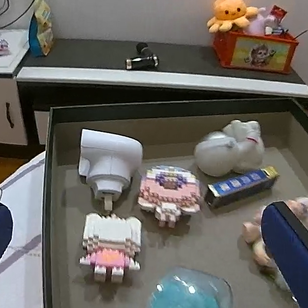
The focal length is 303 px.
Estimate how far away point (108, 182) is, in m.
0.249
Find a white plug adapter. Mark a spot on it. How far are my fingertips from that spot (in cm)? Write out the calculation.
Where the fingertips would meet: at (133, 195), depth ~ 13.1 cm
White plug adapter: at (110, 160), depth ~ 25.2 cm
Ahead = object depth - fingertip depth = 25.2 - 13.1 = 12.1 cm
Right of the fingertips ~ -2.0 cm
Down from the fingertips ~ 0.2 cm
Total distance = sqrt(ahead**2 + right**2 + down**2) = sqrt(12.1**2 + (-2.0)**2 + 0.2**2) = 12.3 cm
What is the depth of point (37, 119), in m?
1.160
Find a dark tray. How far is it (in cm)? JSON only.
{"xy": [49, 187], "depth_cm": 22.5}
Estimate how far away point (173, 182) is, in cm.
25.7
